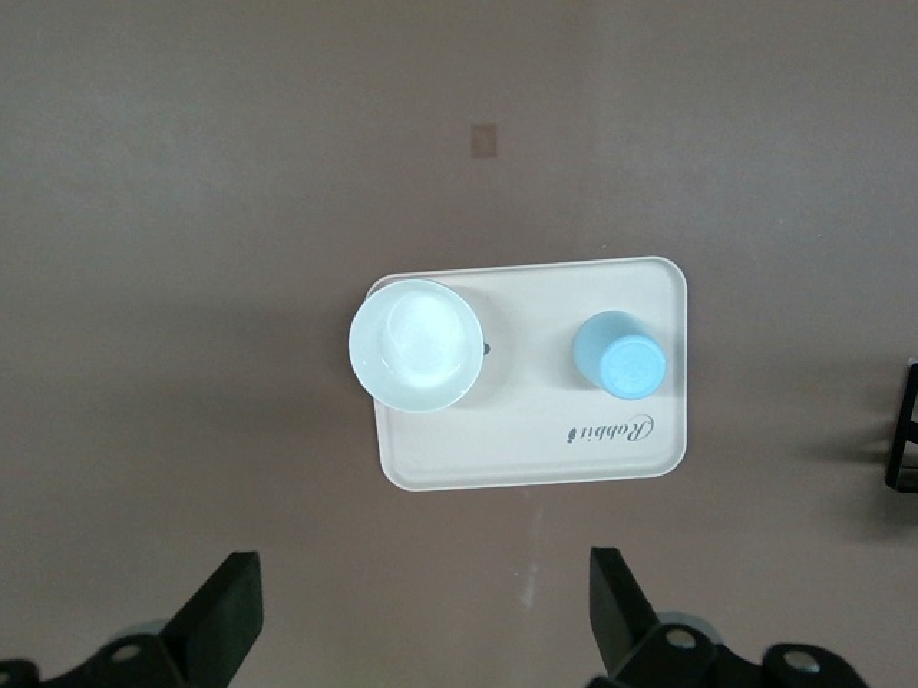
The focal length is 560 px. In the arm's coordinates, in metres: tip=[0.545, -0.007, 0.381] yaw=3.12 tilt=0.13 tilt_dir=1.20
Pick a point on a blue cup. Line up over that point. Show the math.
Blue cup: at (620, 356)
Spot straight below the gripper: (468, 340)
Error right in the image ≈ 0.125 m
Error up in the image ≈ -0.005 m
Image right, in the arm's axes = (cos(yaw), sin(yaw)) = (cos(3.12), sin(3.12)) = (-1.000, 0.022)
Image up, in the arm's axes = (-sin(yaw), cos(yaw)) = (-0.022, -1.000)
Move = error right * image right + error up * image up = 0.125 * (-1.000, 0.022) + (-0.005) * (-0.022, -1.000) = (-0.125, 0.008) m
New position = tip + move = (0.545, -0.007) + (-0.125, 0.008) = (0.420, 0.001) m
Length of the move = sqrt((-0.125)^2 + 0.008^2) = 0.125 m
Already lined up (within 0.02 m)? 0.125 >= 0.02, so no
